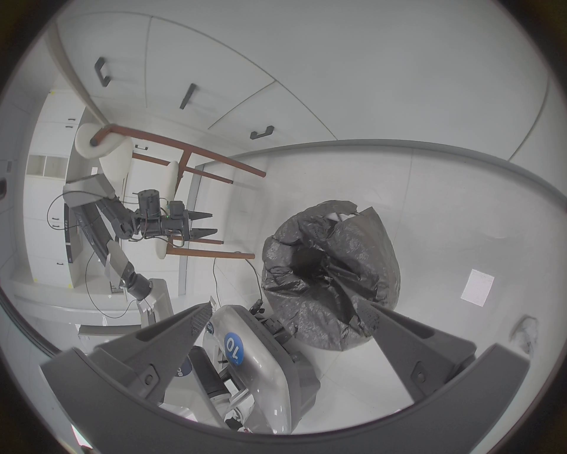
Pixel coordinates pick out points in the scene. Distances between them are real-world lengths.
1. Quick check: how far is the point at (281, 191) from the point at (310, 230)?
421 mm
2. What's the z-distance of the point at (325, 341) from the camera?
188 mm
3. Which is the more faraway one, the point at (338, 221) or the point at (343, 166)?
The point at (343, 166)
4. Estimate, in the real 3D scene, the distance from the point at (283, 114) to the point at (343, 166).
258 mm
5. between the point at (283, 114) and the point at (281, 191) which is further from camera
The point at (281, 191)
